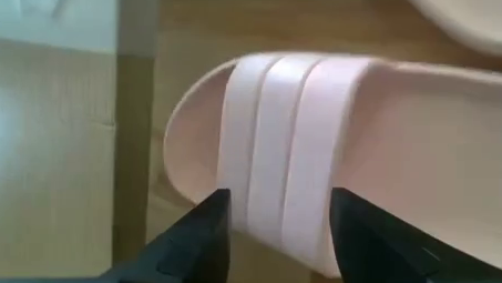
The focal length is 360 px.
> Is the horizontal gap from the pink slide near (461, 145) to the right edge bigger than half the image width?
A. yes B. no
B
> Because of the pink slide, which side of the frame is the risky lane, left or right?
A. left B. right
B
